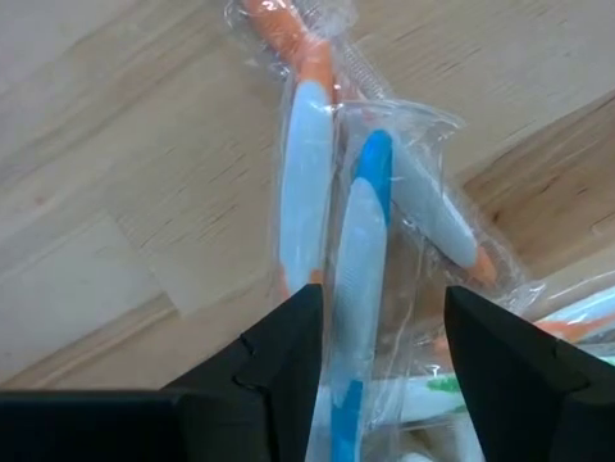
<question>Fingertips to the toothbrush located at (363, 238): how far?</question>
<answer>The toothbrush located at (363, 238) is 0.8 in away.</answer>
